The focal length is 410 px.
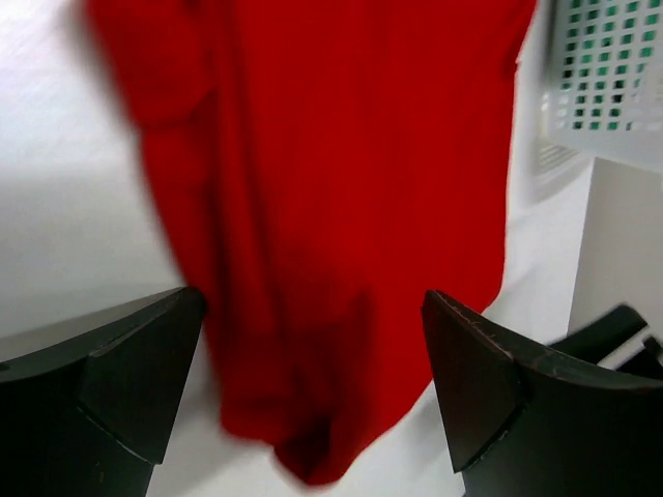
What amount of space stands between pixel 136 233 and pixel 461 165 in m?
0.19

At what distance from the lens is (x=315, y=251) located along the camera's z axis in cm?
16.0

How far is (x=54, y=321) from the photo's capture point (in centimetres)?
12.0

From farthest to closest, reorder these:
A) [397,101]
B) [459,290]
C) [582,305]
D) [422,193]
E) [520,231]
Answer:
[582,305], [520,231], [459,290], [422,193], [397,101]

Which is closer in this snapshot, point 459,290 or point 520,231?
point 459,290

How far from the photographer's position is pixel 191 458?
165 millimetres

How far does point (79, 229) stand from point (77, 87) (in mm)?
40

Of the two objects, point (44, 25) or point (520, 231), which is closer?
point (44, 25)

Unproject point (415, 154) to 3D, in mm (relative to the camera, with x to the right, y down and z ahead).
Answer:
(49, -52, 216)

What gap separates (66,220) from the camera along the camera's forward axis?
0.12 meters

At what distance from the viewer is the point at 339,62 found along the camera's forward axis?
157 mm

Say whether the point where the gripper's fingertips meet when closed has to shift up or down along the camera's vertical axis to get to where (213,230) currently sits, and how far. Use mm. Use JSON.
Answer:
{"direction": "up", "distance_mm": 25}

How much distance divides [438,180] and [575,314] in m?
0.59

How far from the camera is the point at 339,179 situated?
0.17 m

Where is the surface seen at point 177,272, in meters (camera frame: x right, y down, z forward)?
(-0.052, 0.007, 0.145)

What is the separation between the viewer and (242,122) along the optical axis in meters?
0.13

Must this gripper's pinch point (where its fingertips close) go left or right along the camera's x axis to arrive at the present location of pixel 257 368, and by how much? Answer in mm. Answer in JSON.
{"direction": "left", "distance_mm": 22}

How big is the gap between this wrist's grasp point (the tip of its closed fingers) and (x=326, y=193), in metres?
0.04

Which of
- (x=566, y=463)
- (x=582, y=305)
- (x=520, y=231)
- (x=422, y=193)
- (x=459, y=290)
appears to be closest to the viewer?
(x=566, y=463)

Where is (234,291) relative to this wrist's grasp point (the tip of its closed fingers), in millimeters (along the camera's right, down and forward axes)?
(-28, -2, 2)

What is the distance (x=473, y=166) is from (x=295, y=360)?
6.87 inches

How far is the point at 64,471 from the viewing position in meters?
0.08

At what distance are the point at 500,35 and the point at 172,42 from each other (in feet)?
0.67

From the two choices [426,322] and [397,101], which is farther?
[397,101]

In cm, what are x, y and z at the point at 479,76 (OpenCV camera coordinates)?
(9.2, -10.4, 23.8)

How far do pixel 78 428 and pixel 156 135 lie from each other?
0.09 m

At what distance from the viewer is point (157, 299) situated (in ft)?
0.47
